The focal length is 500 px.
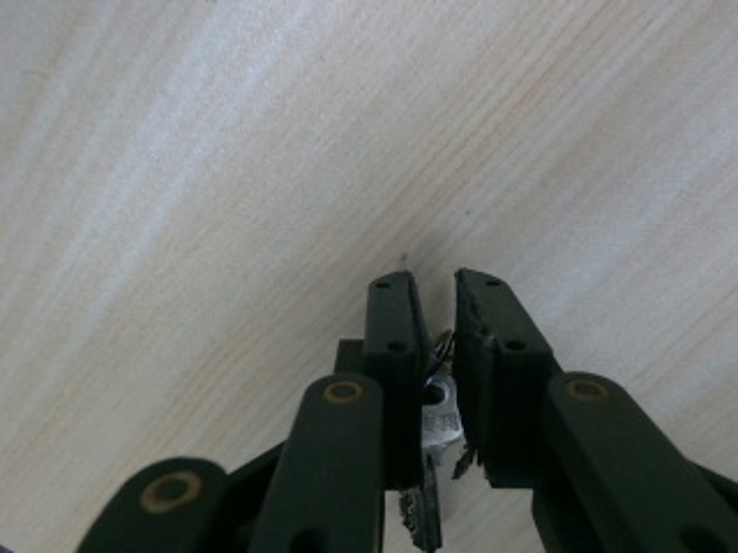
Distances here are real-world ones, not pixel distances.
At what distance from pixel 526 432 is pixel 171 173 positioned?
9.1 centimetres

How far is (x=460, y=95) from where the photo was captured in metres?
0.108

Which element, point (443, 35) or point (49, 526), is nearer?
point (443, 35)

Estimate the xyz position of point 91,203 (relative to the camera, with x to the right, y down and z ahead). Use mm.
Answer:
(-62, -16, 115)

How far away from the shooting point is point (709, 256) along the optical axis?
4.61 inches

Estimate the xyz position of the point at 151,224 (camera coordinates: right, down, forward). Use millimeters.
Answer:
(-50, -12, 116)

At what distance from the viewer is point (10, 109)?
0.360 feet

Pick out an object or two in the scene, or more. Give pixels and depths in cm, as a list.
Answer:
- key (437, 418): 9.4 cm

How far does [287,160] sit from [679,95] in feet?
0.292

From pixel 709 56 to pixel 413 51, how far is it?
0.065 m

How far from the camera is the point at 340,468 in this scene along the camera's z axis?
56 millimetres

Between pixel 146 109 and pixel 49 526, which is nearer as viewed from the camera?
pixel 146 109

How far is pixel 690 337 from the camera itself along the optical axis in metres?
0.123

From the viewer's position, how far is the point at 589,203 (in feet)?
0.374

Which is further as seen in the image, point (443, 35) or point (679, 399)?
point (679, 399)

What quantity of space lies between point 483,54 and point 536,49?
0.038 ft

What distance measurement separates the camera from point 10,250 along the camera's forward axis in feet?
0.386

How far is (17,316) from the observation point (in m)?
0.122
